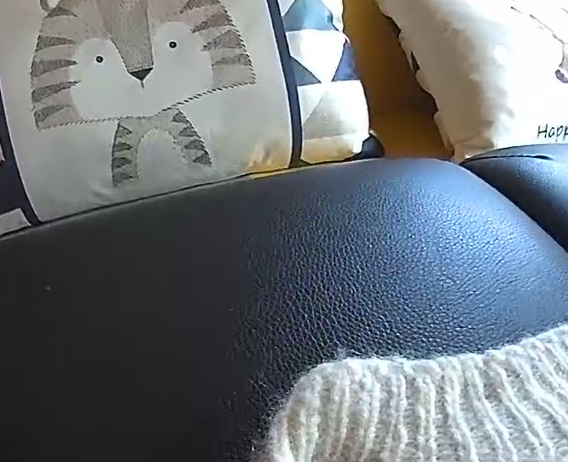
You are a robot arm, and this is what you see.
distant one of the spot at pixel (455, 173), the spot at pixel (209, 238): spot at pixel (455, 173)
nearer of the spot at pixel (460, 132) and the spot at pixel (331, 407): spot at pixel (331, 407)
the spot at pixel (512, 60)/the spot at pixel (38, 163) closer to camera: spot at pixel (38, 163)
line length the spot at pixel (460, 132) to the spot at pixel (209, 238) (inches): 21.3
range the spot at pixel (261, 436) to the spot at pixel (455, 173) (inches): 6.9
measured depth of the spot at pixel (261, 436) (inches): 5.2
